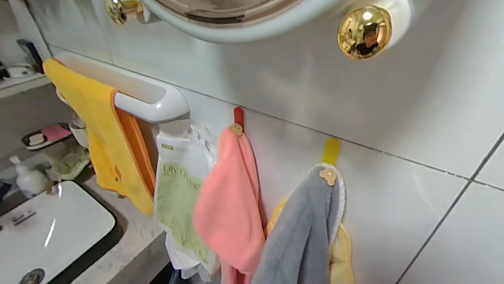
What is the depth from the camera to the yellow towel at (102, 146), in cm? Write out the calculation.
Edges: (47, 60), (151, 214)
Physical size across the view: about 46.5 cm
Size in pixels = sqrt((151 - 47)^2 + (214 - 60)^2) = 186 px
Focal length: about 240 px
Depth = focal length * physical size / size in pixels = 240 * 46.5 / 186 = 60.0 cm
